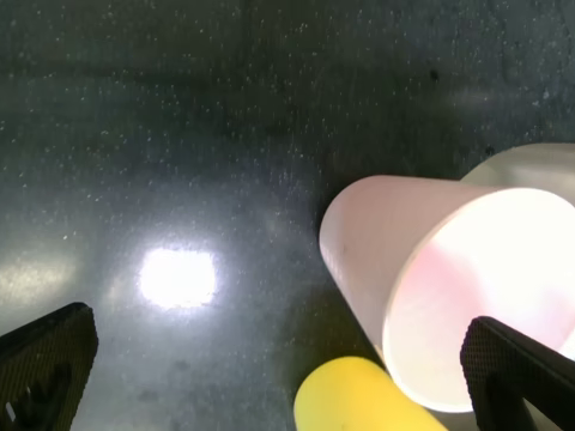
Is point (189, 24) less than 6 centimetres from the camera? No.
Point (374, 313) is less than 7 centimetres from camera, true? No.
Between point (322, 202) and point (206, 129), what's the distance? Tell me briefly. In the real scene, point (322, 202) and point (206, 129) are separated by 7 centimetres, point to point.
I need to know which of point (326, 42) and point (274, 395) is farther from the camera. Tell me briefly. Between point (274, 395) and point (326, 42), the one that lies farther from the camera is point (274, 395).
